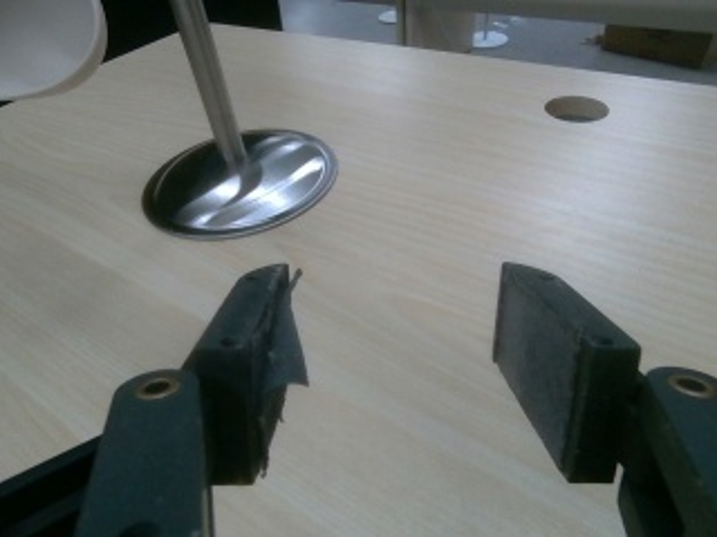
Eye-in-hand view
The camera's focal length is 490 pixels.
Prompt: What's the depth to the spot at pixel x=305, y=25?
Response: 240.0cm.

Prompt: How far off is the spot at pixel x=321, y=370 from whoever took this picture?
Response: 23.6cm.

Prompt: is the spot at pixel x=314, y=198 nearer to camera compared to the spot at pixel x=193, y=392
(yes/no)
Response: No.

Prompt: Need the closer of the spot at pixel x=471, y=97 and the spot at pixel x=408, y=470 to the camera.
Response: The spot at pixel x=408, y=470.

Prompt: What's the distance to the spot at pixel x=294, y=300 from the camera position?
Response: 27.1cm.

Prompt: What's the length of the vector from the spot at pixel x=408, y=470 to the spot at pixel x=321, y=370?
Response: 6.4cm.

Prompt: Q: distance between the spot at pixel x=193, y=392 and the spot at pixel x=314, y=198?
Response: 27.9cm.

